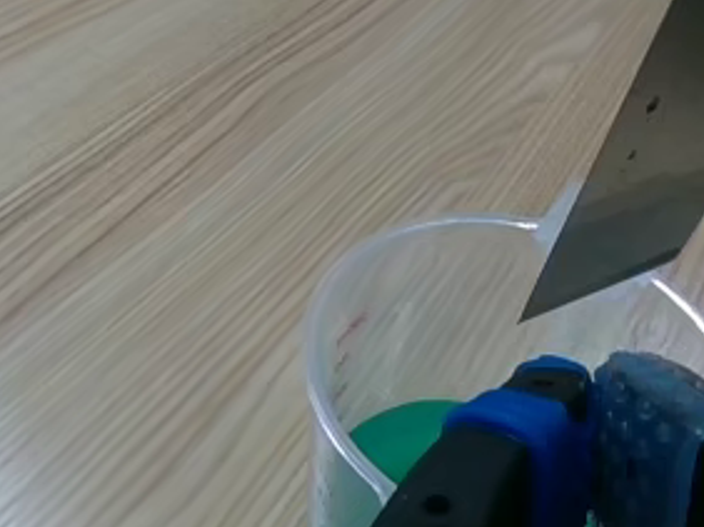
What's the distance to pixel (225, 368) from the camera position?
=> About 0.300 metres
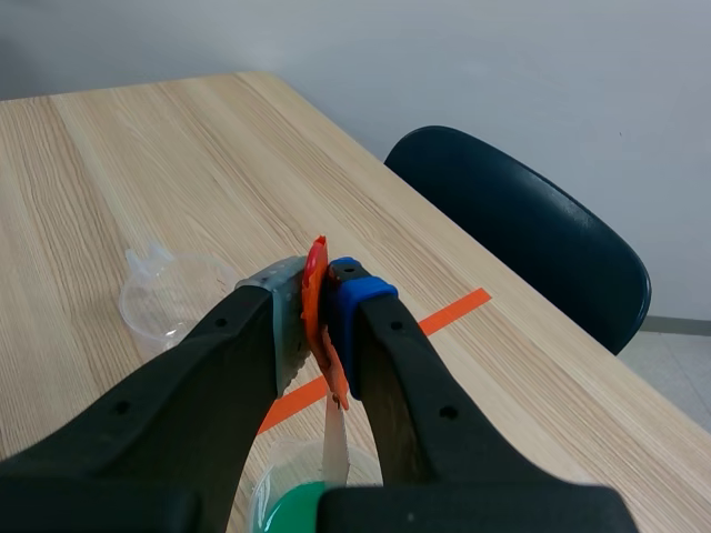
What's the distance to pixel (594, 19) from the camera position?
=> About 0.806 metres
